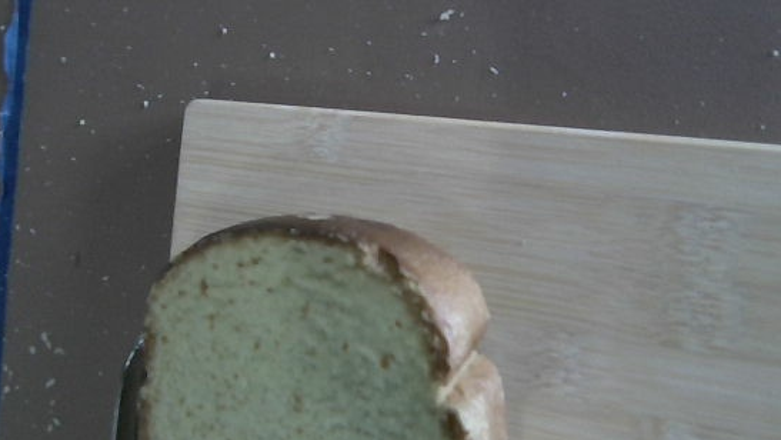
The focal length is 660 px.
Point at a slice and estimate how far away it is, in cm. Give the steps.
Location: (320, 395)
Edge pixels: (147, 377), (499, 377)
Span in pixels = 499 - 147 = 352 px
Physical span ~ 8.3 cm
Distance from the camera = focal length * physical span / span in pixels = 660 * 8.3 / 352 = 15.6 cm
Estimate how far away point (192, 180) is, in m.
0.220
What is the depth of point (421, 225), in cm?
19.6
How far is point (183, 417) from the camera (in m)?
0.155
